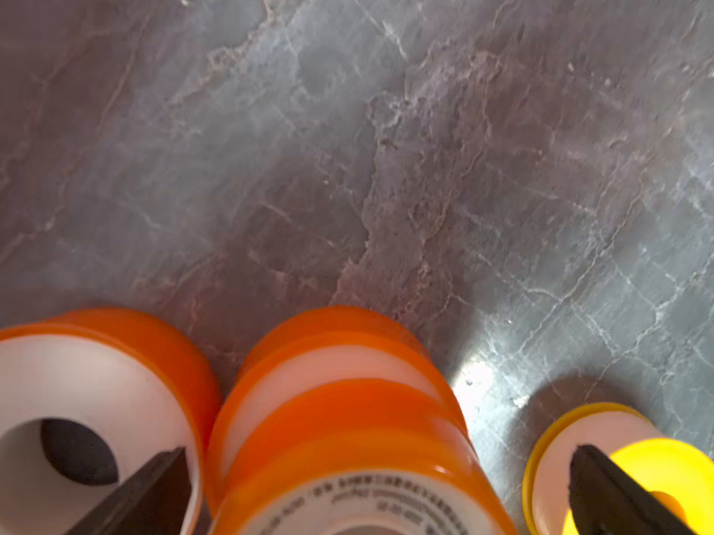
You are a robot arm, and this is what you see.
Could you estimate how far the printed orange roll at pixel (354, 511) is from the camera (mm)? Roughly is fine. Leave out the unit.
77
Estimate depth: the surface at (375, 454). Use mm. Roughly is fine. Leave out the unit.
78
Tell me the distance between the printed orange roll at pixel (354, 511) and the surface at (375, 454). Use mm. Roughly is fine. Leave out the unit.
10
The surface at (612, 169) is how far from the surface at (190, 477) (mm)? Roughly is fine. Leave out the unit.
156
